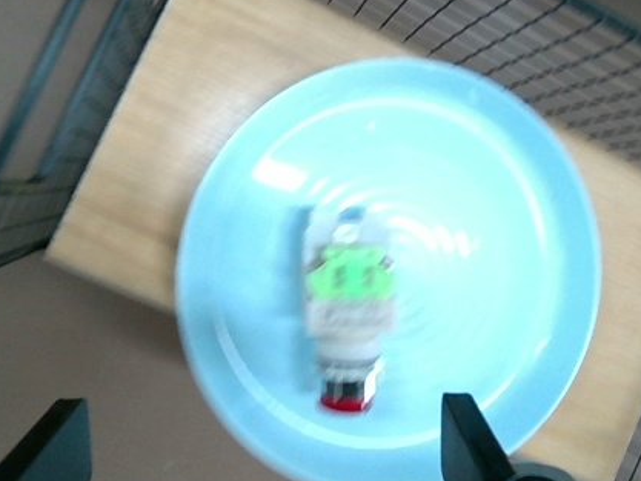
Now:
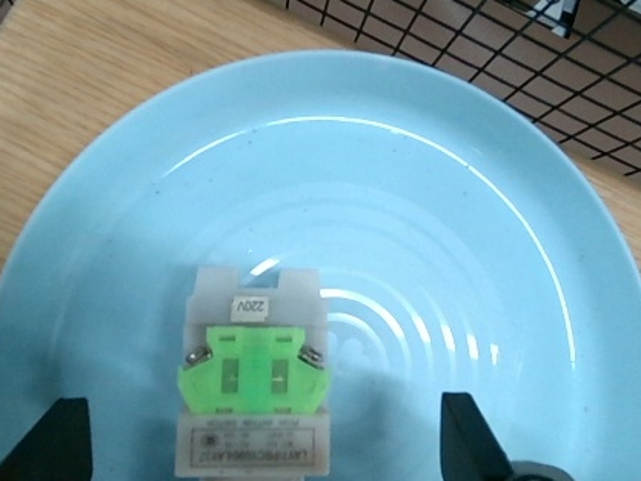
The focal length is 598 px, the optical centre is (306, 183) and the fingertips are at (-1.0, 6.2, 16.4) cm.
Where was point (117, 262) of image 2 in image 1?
[250, 204]
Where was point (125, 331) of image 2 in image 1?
[258, 248]
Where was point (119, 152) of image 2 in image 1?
[252, 133]
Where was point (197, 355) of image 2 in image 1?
[316, 264]
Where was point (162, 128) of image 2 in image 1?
[278, 115]
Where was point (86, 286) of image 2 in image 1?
[233, 221]
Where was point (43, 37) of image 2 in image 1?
[184, 42]
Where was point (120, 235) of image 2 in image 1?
[251, 187]
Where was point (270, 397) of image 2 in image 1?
[363, 288]
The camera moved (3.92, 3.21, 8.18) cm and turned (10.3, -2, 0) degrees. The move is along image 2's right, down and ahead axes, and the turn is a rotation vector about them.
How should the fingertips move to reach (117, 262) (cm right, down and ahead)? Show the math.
In image 1: (250, 204)
Lens distortion: small
Without the rotation = (250, 204) rotated by (-10.3, 2, 0) degrees = (270, 313)
Disparity in x = 270 − 117 = 153 px
Pixels from centre = 270 − 306 = -36 px
Depth = (focal length × move right − pixels from centre × move ahead) / disparity = (598 × 3.92 − (-36) × 8.18) / 153 = (2344.16 − (-294.48)) / 153 = 2638.64 / 153 = 17.2 cm
Right of the camera = (x − centre x) × depth / focal length = (117 − 306) × 17.2 / 598 = -5.4 cm
Down from the camera = (y − centre y) × depth / focal length = (262 − 183) × 17.2 / 598 = 2.3 cm
Offset = (right, down, depth) − fingertips = (-5.4, 2.3, 17.2) − (-1.0, 6.2, 16.4) = (-4.4, -3.9, 0.8) cm
Would the fingertips close on that exact spot? no
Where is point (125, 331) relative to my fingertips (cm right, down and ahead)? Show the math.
In image 1: (258, 248)
Lens distortion: small
Without the rotation = (258, 248) rotated by (-10.3, 2, 0) degrees = (278, 360)
Disparity in x = 278 − 125 = 153 px
Pixels from centre = 278 − 306 = -28 px
Depth = (focal length × move right − pixels from centre × move ahead) / disparity = (598 × 3.92 − (-28) × 8.18) / 153 = (2344.16 − (-229.04)) / 153 = 2573.2 / 153 = 16.8 cm
Right of the camera = (x − centre x) × depth / focal length = (125 − 306) × 16.8 / 598 = -5.1 cm
Down from the camera = (y − centre y) × depth / focal length = (331 − 183) × 16.8 / 598 = 4.2 cm
Offset = (right, down, depth) − fingertips = (-5.1, 4.2, 16.8) − (-1.0, 6.2, 16.4) = (-4.1, -2.0, 0.4) cm
Would the fingertips close on that exact spot? no
